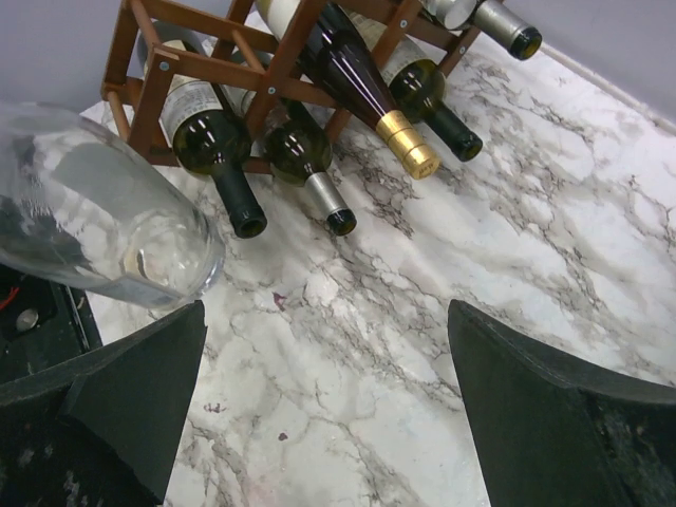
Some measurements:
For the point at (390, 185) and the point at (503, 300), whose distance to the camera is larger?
I think the point at (390, 185).
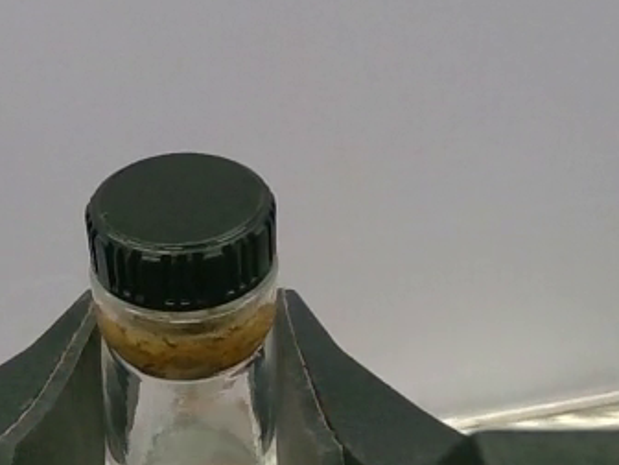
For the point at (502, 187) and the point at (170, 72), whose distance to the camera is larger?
I think the point at (502, 187).
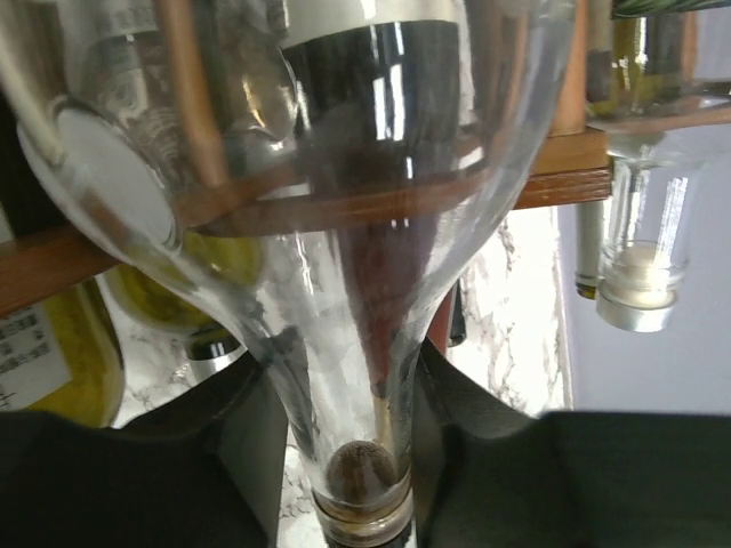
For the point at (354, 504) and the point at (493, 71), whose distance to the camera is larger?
I think the point at (354, 504).
